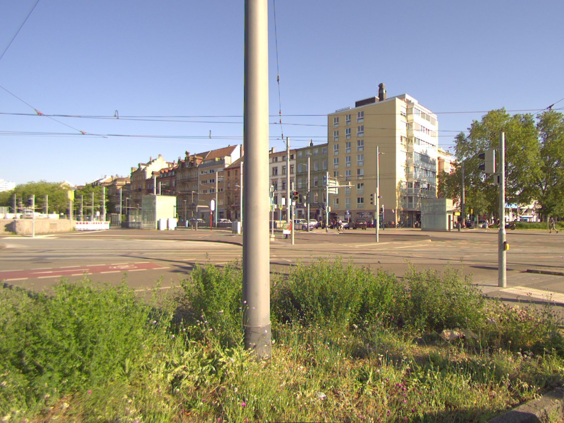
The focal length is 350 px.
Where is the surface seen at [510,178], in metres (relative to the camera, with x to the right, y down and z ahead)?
(43.99, -6.15, 63.99)

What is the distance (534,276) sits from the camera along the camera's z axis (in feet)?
28.0

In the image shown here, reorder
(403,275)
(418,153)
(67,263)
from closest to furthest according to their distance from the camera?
(403,275) < (67,263) < (418,153)

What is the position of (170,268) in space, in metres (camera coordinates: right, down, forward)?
(-3.26, 1.61, 10.42)

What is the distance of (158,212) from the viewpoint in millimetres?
44752

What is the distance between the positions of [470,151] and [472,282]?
62858mm

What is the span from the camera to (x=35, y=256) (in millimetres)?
13938

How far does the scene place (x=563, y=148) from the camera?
2047 inches

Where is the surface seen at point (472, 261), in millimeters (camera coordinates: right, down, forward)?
(6732, 1680, 11805)

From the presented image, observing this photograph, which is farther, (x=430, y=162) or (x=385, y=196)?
(x=430, y=162)

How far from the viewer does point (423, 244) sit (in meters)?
19.2

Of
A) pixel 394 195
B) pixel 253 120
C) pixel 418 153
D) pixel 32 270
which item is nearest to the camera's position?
pixel 253 120

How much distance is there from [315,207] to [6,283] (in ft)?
222

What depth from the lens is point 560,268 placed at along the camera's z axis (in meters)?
9.41

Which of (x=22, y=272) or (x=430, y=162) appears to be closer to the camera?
(x=22, y=272)

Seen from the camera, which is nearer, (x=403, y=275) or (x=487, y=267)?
(x=403, y=275)

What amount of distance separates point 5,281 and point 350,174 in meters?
63.8

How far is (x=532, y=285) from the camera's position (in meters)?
7.57

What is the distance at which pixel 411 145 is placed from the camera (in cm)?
6433

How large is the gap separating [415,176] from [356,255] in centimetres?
5736

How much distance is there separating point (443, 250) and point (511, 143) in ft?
152

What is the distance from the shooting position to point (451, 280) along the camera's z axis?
846 centimetres

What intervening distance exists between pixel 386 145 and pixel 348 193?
11930 mm
